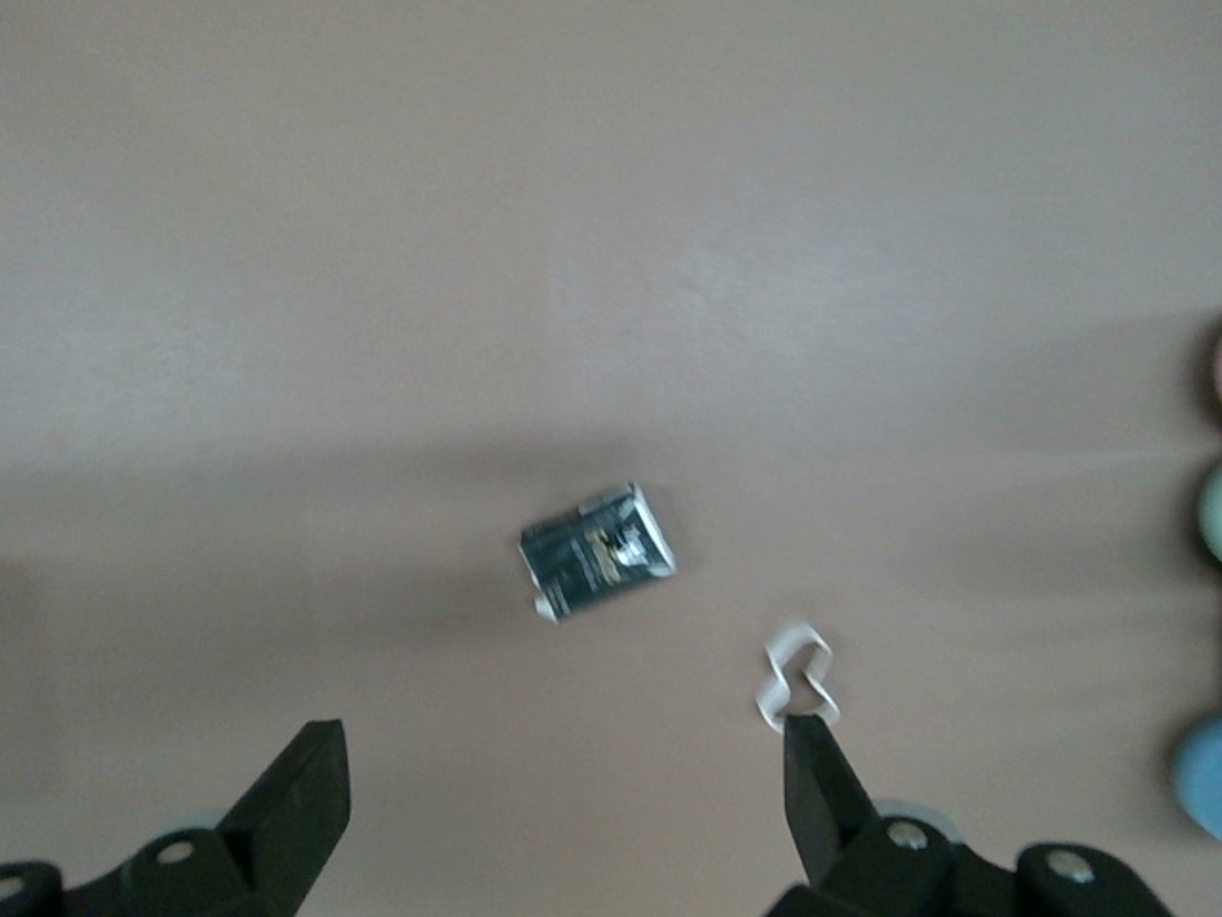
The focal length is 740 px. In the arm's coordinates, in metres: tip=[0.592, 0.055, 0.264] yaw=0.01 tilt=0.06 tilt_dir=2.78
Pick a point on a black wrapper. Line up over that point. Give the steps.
Black wrapper: at (596, 554)
Where the gripper would land: (617, 526)
Gap right in the image: about -0.011 m
Gap up in the image: about -0.016 m
Image right, in the arm's axes = (cos(yaw), sin(yaw)) = (cos(0.01), sin(0.01)) = (1.000, 0.010)
Image up, in the arm's axes = (-sin(yaw), cos(yaw)) = (-0.010, 1.000)
Move = gap right * image right + gap up * image up = -0.011 * (1.000, 0.010) + (-0.016) * (-0.010, 1.000) = (-0.011, -0.016) m
Target = tip + move = (0.592, 0.055) + (-0.011, -0.016) = (0.581, 0.039) m
Length of the move = sqrt((-0.011)^2 + (-0.016)^2) = 0.019 m
Lined up before the move (within 0.02 m)? 0.019 < 0.02, so yes
